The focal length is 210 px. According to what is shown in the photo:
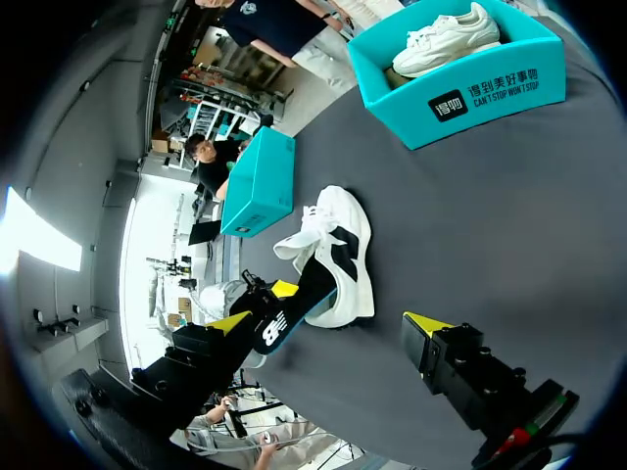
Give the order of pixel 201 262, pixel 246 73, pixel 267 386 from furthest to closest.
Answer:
pixel 246 73 → pixel 201 262 → pixel 267 386

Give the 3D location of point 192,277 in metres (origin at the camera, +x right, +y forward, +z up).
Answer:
(-1.484, 1.863, -0.396)

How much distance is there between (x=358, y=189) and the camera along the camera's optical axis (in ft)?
1.423

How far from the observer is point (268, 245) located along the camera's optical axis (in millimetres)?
720

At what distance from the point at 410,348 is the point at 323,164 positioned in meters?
0.528

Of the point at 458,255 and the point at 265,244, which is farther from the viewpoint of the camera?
the point at 265,244

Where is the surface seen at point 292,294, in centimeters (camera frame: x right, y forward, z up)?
(-5.7, 31.3, -8.3)

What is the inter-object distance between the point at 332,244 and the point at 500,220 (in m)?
0.277

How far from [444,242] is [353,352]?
0.279 meters

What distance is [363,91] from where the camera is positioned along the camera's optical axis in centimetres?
25.3

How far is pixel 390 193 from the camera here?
372 mm

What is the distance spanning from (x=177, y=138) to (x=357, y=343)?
169.80 inches

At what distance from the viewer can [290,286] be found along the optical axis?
320 millimetres

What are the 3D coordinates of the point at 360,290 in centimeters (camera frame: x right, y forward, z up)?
(5.5, 35.3, -8.6)

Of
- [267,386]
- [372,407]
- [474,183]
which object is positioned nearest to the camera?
[474,183]

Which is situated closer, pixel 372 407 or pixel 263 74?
pixel 372 407

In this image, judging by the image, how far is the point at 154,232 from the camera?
128.47 inches

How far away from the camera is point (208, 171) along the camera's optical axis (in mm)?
1394

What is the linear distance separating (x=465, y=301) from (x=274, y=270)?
565 millimetres

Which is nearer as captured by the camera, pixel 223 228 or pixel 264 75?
pixel 223 228

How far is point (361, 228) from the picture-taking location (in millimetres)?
387

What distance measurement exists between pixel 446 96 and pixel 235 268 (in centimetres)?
109.0

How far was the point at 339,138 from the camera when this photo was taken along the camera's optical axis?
50.6cm
